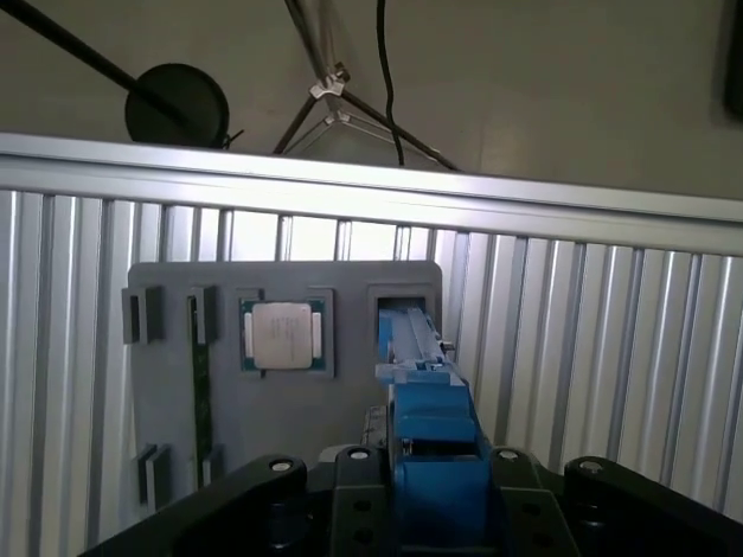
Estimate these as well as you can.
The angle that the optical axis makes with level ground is 88°.
